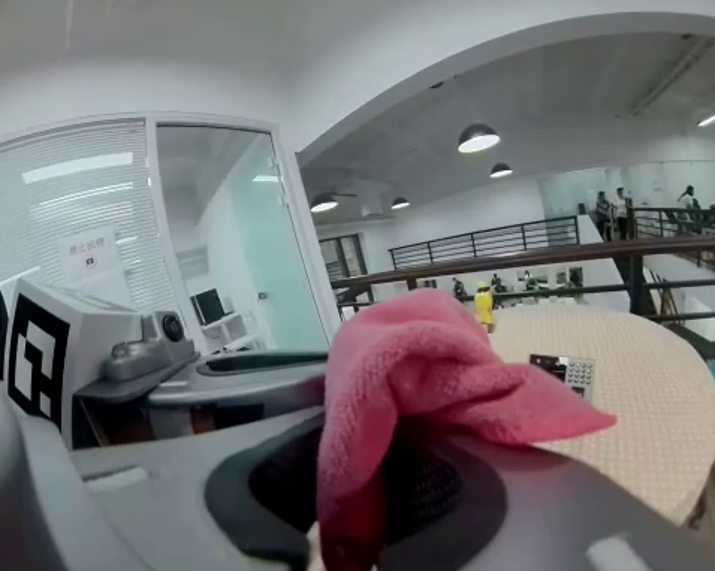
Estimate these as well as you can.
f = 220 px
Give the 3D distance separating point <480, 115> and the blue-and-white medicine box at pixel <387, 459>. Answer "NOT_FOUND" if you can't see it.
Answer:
NOT_FOUND
Check whether the camera can see a yellow bottle.
Answer:
Yes.
